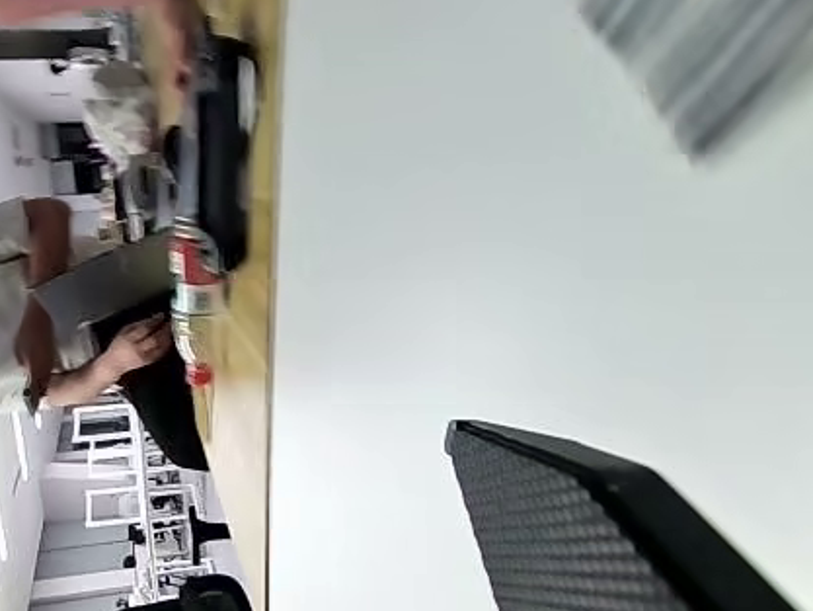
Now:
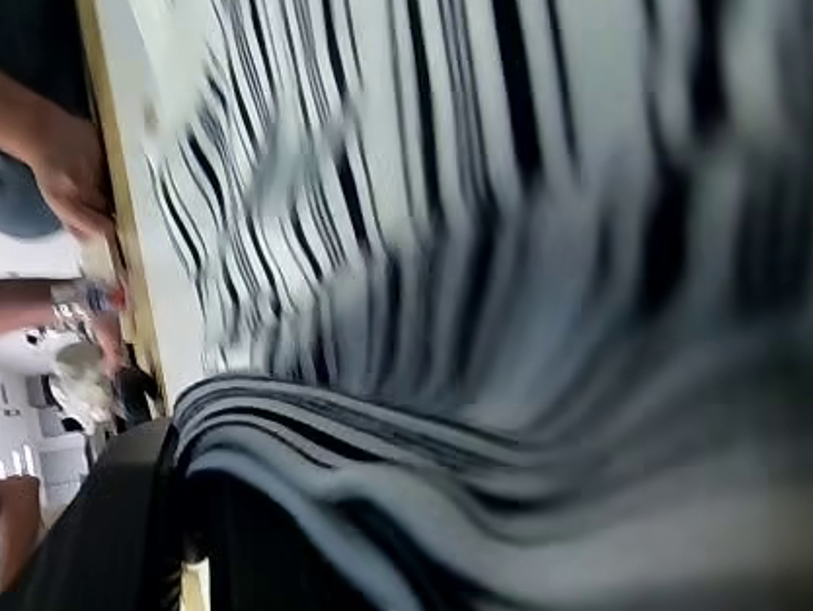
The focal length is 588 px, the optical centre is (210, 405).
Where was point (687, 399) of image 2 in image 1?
out of view
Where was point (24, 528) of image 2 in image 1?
[55, 253]
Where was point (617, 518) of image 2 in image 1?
out of view
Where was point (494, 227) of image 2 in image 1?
out of view
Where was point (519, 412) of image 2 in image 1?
out of view
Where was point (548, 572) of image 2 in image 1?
out of view
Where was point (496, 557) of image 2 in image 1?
out of view
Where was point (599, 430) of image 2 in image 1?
out of view
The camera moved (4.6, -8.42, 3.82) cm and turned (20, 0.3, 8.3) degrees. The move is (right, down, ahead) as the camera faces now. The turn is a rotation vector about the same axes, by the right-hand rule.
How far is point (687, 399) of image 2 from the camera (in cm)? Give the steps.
In image 1: out of view, so can't triangulate
Estimated depth ≈ 6.6 cm
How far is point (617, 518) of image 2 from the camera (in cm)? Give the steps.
In image 1: out of view, so can't triangulate
Estimated depth ≈ 7.1 cm
